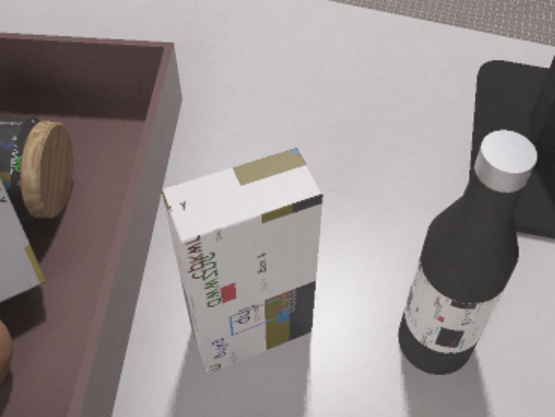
How much greater is the camera distance to the spot at pixel 415,223 than to the bottle at pixel 467,259? In cm, please. Round it. Answer in JSON. -> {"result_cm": 20}
Tell me: the spot at pixel 175,334 or the spot at pixel 196,309, which is nearer the camera? Answer in JSON. -> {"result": "spot at pixel 196,309"}
Does the spot at pixel 211,360 lie farther from the camera than the spot at pixel 33,60? Answer in JSON. -> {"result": false}
What's the camera's distance to the spot at pixel 140,283? In cm, please. Round it. Answer in JSON. -> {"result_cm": 58}
How far does the camera sit from the spot at pixel 109,405? In cm, please. Round it. Answer in JSON. -> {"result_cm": 51}
how far is it the bottle at pixel 467,259 to the spot at pixel 175,334
In cm, please. Round it. Answer in JSON. -> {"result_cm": 25}
